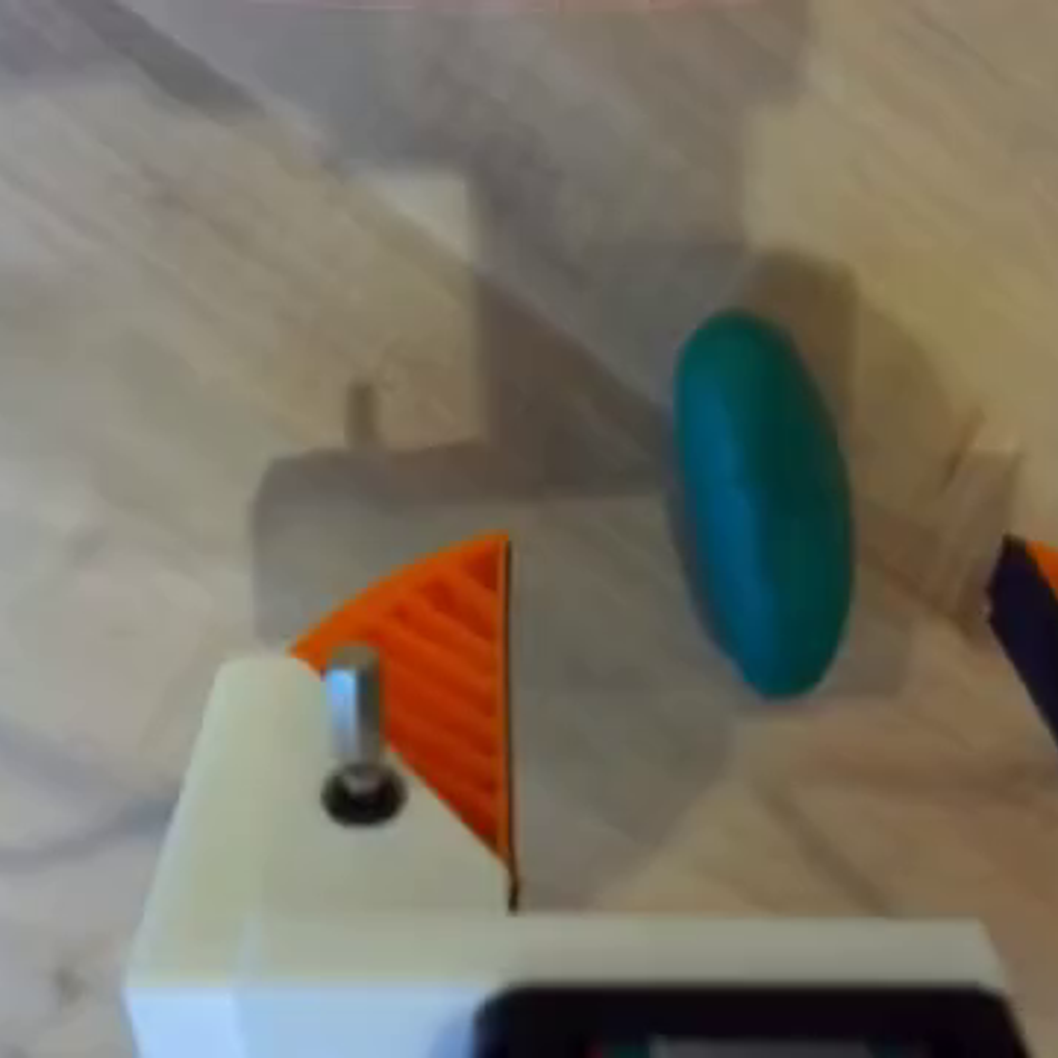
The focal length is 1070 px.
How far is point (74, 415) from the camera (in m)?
0.229
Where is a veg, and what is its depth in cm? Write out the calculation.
Location: (762, 504)
Edge pixels: (747, 316), (786, 693)
Apparent size = sqrt((786 - 747)**2 + (693 - 316)**2) = 379 px
Actual size ~ 8.7 cm
Depth = focal length * actual size / apparent size = 1070 * 8.7 / 379 = 24.6 cm
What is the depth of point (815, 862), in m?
0.292
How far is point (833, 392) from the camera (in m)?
0.250
